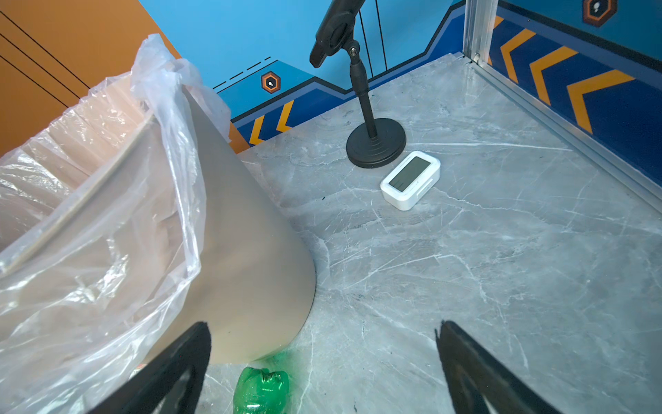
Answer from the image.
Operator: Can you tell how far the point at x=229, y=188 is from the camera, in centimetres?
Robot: 18.8 centimetres
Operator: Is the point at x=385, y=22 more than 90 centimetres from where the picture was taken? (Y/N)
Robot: N
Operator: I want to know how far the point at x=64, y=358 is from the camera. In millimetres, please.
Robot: 106 millimetres
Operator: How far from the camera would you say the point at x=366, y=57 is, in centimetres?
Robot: 53.0 centimetres
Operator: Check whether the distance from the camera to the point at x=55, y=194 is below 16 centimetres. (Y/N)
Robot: N
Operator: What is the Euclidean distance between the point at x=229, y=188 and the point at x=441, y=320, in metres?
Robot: 0.269 metres
